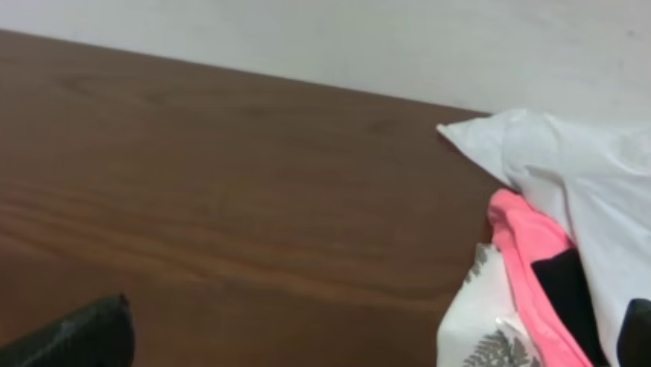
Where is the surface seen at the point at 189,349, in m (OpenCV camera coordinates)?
(-0.075, 0.092, 0.290)

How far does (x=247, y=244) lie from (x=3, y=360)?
293 mm

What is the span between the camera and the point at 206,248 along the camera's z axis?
0.357 meters

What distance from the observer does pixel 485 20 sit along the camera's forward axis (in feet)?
1.777

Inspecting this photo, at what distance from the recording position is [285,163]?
0.456 meters

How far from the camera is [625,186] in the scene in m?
0.406

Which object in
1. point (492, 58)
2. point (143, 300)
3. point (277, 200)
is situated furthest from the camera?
point (492, 58)

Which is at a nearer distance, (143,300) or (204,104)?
(143,300)

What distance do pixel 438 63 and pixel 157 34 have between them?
13.51 inches

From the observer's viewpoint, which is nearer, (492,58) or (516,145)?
(516,145)

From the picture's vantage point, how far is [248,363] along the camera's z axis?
286 millimetres

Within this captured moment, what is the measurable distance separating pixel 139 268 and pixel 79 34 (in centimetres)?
42.0

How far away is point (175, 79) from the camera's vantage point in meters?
0.578

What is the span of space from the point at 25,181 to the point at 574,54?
1.840 ft

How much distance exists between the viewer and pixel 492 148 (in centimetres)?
51.2

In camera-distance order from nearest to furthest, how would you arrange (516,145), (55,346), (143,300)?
(55,346)
(143,300)
(516,145)

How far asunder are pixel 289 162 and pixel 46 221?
193mm

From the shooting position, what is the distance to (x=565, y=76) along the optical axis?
0.563 metres

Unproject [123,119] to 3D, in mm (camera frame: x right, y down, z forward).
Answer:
(-191, -62, 489)

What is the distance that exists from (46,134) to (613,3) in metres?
0.589

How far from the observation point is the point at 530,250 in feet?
1.101

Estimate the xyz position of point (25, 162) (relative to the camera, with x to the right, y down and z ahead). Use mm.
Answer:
(-238, -18, 417)

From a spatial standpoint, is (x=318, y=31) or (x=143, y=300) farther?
(x=318, y=31)
